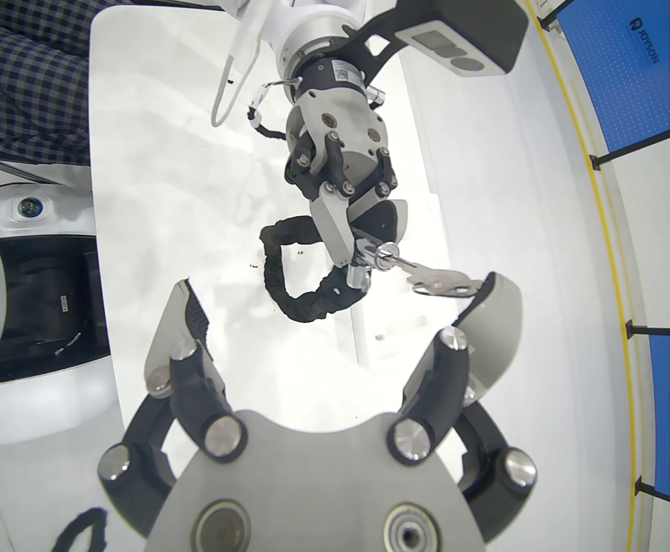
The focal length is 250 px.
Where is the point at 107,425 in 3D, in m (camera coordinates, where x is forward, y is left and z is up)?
(0.774, 0.717, -0.528)

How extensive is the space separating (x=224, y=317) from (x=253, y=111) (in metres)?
0.296

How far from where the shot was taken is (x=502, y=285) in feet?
0.285

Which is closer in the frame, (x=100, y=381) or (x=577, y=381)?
(x=100, y=381)

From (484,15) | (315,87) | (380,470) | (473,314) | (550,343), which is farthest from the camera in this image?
(550,343)

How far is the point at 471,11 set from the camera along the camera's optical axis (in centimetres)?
10.5

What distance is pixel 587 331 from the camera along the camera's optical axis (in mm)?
1684

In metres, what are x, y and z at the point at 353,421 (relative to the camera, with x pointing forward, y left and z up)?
(0.435, -0.049, -0.276)

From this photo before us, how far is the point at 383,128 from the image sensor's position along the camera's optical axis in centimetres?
19.8

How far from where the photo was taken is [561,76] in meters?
2.062

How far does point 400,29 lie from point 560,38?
3771mm

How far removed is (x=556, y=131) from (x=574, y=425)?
2.230 m

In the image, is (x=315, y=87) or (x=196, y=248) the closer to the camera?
(x=315, y=87)

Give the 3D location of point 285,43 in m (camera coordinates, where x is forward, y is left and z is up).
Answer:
(0.193, 0.032, 0.180)

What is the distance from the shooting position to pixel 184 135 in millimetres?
393

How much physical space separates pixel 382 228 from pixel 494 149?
191.2 cm

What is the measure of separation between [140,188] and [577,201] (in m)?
2.776

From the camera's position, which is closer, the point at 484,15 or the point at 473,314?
the point at 473,314

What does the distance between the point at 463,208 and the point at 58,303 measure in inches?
67.60

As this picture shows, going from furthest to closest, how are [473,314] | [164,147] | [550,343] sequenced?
[550,343] > [164,147] > [473,314]

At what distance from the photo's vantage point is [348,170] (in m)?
0.190

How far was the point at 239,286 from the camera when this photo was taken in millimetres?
399

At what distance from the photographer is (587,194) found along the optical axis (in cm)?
192.8
